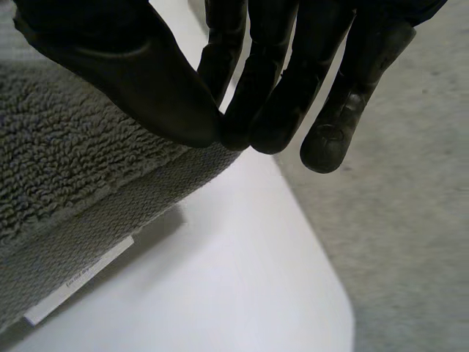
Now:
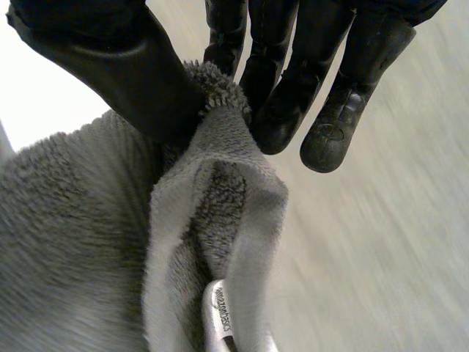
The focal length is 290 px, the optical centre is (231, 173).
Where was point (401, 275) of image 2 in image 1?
out of view
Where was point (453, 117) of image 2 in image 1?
out of view
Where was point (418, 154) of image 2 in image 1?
out of view
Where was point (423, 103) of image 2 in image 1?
out of view
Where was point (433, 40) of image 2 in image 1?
out of view
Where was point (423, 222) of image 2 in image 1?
out of view
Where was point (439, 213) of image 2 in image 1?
out of view
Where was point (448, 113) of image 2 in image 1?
out of view
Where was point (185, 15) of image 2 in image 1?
out of view
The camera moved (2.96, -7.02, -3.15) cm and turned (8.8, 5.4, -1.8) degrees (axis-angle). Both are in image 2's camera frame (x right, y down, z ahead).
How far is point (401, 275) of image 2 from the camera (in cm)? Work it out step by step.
Match in image 1: out of view, so can't triangulate
Depth: about 49.1 cm
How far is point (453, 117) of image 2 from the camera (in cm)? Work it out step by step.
Match in image 1: out of view, so can't triangulate
Depth: about 46.5 cm
